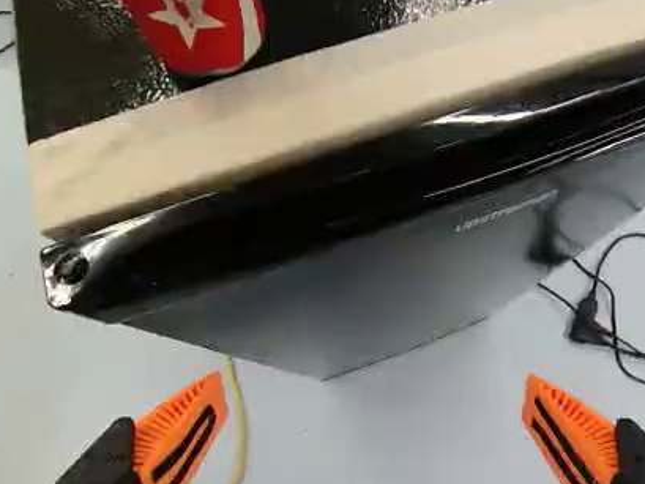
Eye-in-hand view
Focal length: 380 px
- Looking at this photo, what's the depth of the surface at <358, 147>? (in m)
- 0.196 m
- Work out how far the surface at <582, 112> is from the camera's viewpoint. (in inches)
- 7.9 in
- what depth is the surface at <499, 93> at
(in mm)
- 195 mm
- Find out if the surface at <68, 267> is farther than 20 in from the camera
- no
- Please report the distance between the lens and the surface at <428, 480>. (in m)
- 0.774 m
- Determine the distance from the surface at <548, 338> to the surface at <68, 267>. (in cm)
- 99.9 cm
